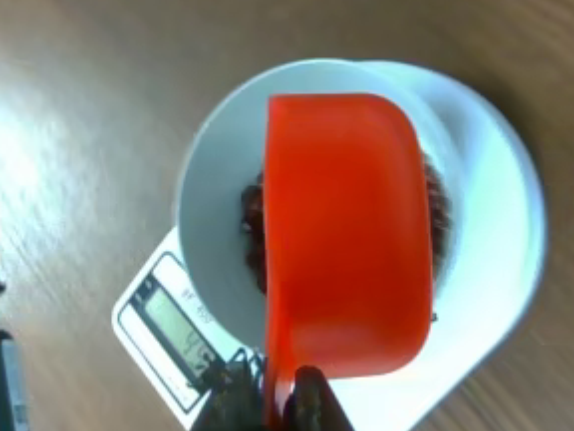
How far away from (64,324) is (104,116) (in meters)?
0.13

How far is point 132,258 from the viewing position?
0.39 m

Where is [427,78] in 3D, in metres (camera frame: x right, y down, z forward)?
(0.063, -0.061, 0.285)

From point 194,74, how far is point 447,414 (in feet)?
0.75

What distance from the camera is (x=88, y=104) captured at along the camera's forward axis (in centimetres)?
41.0

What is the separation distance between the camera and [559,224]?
0.971ft

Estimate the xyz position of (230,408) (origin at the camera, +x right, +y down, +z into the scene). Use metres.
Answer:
(-0.007, 0.023, 0.079)

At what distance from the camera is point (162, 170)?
384mm

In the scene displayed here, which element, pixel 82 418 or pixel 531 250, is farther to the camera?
pixel 82 418

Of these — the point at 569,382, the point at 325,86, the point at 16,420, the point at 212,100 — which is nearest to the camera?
the point at 16,420

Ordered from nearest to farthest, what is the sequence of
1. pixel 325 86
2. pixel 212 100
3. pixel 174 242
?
pixel 325 86 → pixel 174 242 → pixel 212 100

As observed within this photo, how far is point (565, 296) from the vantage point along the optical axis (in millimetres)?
293

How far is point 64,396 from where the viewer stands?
1.313 ft

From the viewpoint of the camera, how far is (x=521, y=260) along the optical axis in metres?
0.27

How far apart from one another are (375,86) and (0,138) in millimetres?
296

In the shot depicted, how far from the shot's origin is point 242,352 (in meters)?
0.33

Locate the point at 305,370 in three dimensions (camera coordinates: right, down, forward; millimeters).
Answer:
(3, 21, 92)

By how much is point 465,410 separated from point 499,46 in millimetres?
173

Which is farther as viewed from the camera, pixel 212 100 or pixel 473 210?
pixel 212 100

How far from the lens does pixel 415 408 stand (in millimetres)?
295

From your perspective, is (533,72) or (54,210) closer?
(533,72)

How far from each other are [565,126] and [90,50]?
11.37 inches

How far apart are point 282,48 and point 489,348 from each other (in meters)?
0.19
